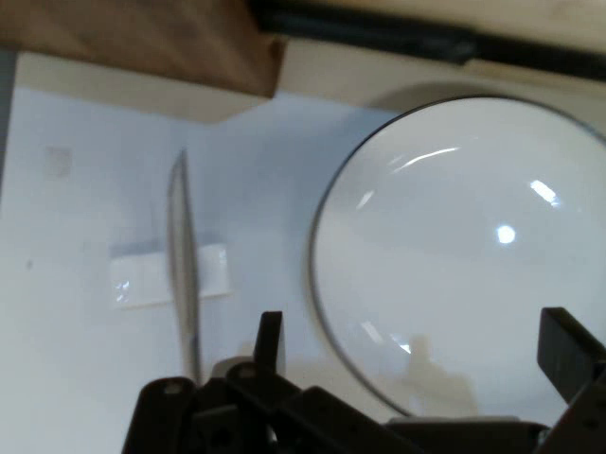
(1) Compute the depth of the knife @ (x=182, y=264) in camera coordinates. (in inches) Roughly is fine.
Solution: 14
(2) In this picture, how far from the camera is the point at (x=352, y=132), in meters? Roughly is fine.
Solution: 0.35
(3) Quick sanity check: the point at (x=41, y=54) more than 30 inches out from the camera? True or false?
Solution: False.
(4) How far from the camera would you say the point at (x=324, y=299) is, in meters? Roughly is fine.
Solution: 0.33
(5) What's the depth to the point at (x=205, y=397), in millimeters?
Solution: 126
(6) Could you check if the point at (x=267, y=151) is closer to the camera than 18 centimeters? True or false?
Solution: False.
